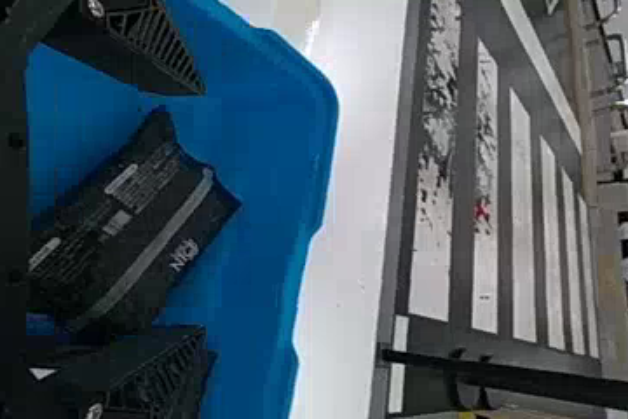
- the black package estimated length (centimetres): 12.1
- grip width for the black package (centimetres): 7.6
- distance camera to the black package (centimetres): 22.3
